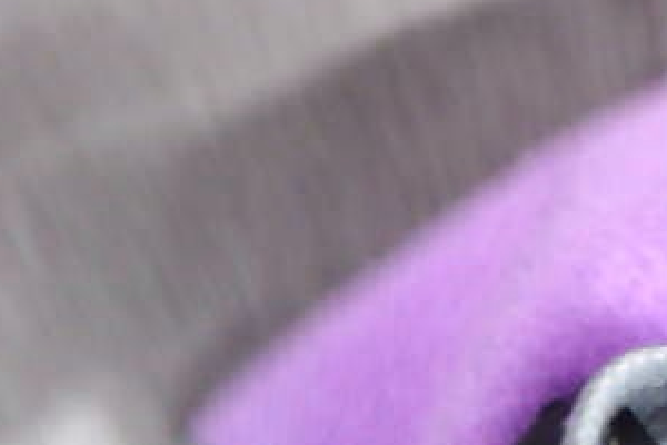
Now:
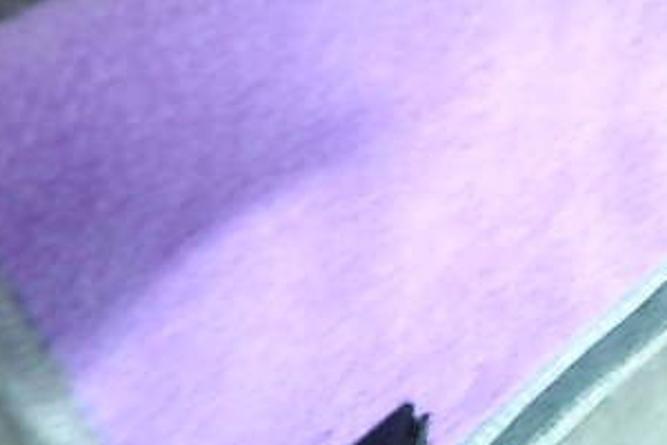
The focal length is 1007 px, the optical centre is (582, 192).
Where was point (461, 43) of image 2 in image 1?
out of view
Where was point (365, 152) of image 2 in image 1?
out of view
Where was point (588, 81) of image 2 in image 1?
out of view
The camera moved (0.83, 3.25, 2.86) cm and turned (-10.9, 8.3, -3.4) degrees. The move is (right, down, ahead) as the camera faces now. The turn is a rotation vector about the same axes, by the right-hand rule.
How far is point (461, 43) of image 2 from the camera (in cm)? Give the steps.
In image 1: out of view, so can't triangulate
Depth ~ 16.0 cm
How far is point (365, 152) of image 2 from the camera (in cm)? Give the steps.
In image 1: out of view, so can't triangulate
Depth ~ 15.3 cm
